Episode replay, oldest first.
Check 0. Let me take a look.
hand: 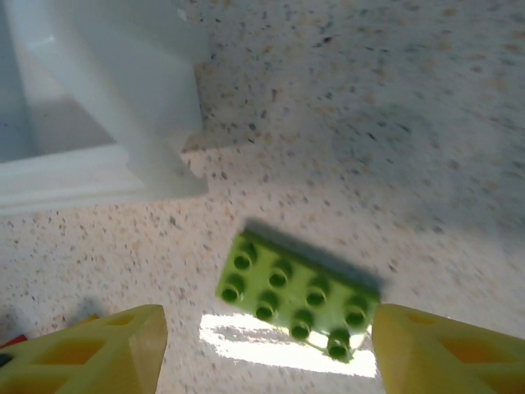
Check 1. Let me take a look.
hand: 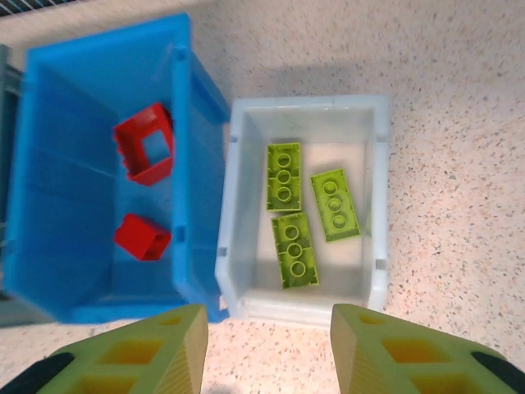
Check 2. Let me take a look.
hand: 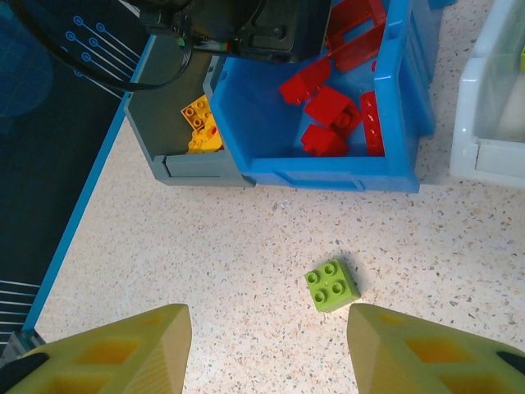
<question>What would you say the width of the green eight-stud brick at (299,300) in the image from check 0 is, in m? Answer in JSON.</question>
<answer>{"answer_m": 0.031}</answer>
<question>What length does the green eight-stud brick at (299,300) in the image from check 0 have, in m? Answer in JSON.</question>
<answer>{"answer_m": 0.061}</answer>
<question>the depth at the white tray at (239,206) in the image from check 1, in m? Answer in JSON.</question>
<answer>{"answer_m": 0.253}</answer>
